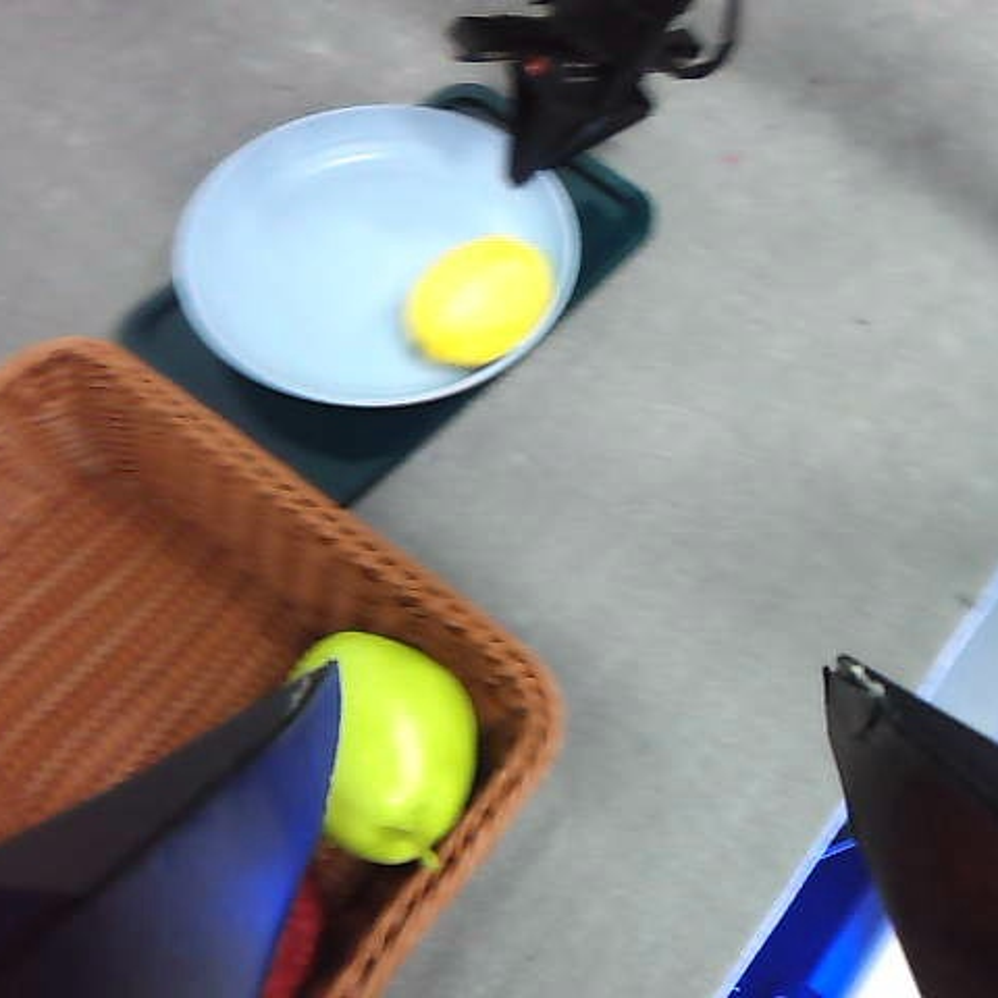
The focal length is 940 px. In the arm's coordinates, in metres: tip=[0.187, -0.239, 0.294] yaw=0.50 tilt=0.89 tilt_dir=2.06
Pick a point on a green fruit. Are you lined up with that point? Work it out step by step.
Green fruit: at (402, 745)
Where the gripper would land if lowered vertically: (588, 947)
Error right in the image ≈ -0.063 m
Error up in the image ≈ 0.055 m
Image right, in the arm's axes = (cos(yaw), sin(yaw)) = (cos(0.50), sin(0.50)) = (0.878, 0.479)
Image up, in the arm's axes = (-sin(yaw), cos(yaw)) = (-0.479, 0.878)
Move = error right × image right + error up × image up = -0.063 × (0.878, 0.479) + 0.055 × (-0.479, 0.878) = (-0.082, 0.018) m
New position = tip + move = (0.187, -0.239) + (-0.082, 0.018) = (0.105, -0.221) m
Length of the move = √((-0.082)² + 0.018²) = 0.084 m
Lined up (within 0.02 m)? 0.084 ≥ 0.02, so no
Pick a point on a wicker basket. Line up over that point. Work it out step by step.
Wicker basket: at (75, 541)
Where the gripper would land if lowered vertically: (588, 947)
Error right in the image ≈ -0.234 m
Error up in the image ≈ 0.170 m
Image right, in the arm's axes = (cos(yaw), sin(yaw)) = (cos(0.50), sin(0.50)) = (0.878, 0.479)
Image up, in the arm's axes = (-sin(yaw), cos(yaw)) = (-0.479, 0.878)
Move = error right × image right + error up × image up = -0.234 × (0.878, 0.479) + 0.170 × (-0.479, 0.878) = (-0.287, 0.037) m
New position = tip + move = (0.187, -0.239) + (-0.287, 0.037) = (-0.100, -0.202) m
Length of the move = √((-0.287)² + 0.037²) = 0.289 m
Lined up before the move (within 0.02 m)? 0.289 ≥ 0.02, so no
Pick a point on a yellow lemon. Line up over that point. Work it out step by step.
Yellow lemon: at (479, 302)
Where the gripper would land if lowered vertically: (588, 947)
Error right in the image ≈ -0.051 m
Error up in the image ≈ 0.283 m
Image right, in the arm's axes = (cos(yaw), sin(yaw)) = (cos(0.50), sin(0.50)) = (0.878, 0.479)
Image up, in the arm's axes = (-sin(yaw), cos(yaw)) = (-0.479, 0.878)
Move = error right × image right + error up × image up = -0.051 × (0.878, 0.479) + 0.283 × (-0.479, 0.878) = (-0.180, 0.224) m
New position = tip + move = (0.187, -0.239) + (-0.180, 0.224) = (0.007, -0.015) m
Length of the move = √((-0.180)² + 0.224²) = 0.287 m
Lined up before the move (within 0.02 m)? 0.287 ≥ 0.02, so no
